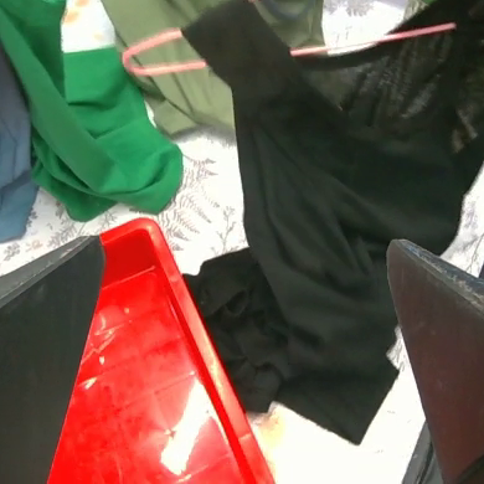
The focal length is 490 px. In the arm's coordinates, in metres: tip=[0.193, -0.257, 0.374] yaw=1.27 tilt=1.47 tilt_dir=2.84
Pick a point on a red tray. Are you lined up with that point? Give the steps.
Red tray: at (154, 416)
Where the gripper would land if lowered straight down: (254, 425)
Gap right in the image ≈ -0.092 m
Gap up in the image ≈ 0.007 m
Image right, in the arm's axes = (cos(yaw), sin(yaw)) = (cos(1.27), sin(1.27)) = (0.296, 0.955)
Image up, in the arm's axes = (-sin(yaw), cos(yaw)) = (-0.955, 0.296)
Move = gap right × image right + gap up × image up = -0.092 × (0.296, 0.955) + 0.007 × (-0.955, 0.296) = (-0.034, -0.086) m
Goal = tip + move = (0.193, -0.257) + (-0.034, -0.086) = (0.159, -0.343) m
Distance to move = √((-0.034)² + (-0.086)²) = 0.092 m
Lined up (within 0.02 m)? 0.092 ≥ 0.02, so no
